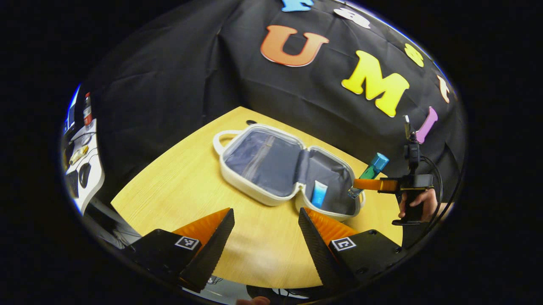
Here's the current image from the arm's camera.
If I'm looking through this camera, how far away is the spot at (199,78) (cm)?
Approximately 53.2 centimeters.
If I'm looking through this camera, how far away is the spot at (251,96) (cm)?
Approximately 65.1 centimeters.
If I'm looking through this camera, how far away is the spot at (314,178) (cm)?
Approximately 42.6 centimeters.
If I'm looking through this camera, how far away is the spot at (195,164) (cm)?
Approximately 31.3 centimeters.
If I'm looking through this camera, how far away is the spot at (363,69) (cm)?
Approximately 38.8 centimeters.
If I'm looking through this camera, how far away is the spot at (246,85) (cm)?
Approximately 61.5 centimeters.
